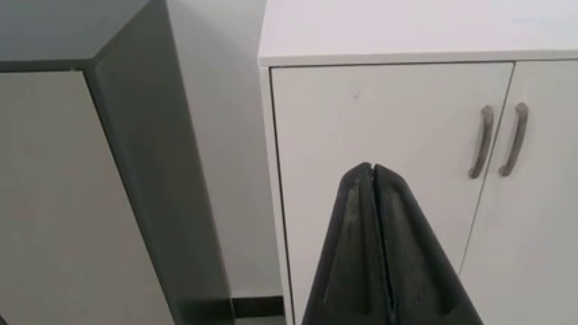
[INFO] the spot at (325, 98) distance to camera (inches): 18.5
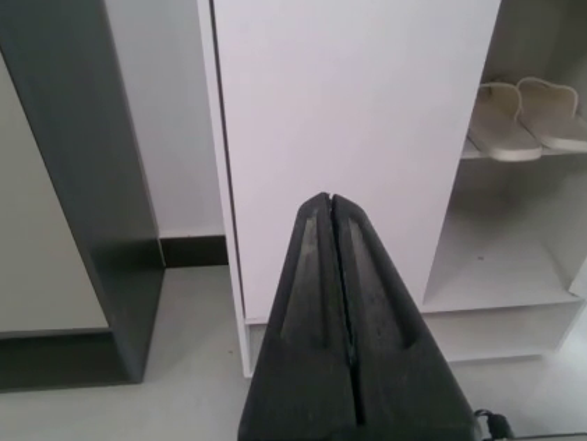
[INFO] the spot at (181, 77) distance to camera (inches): 27.4
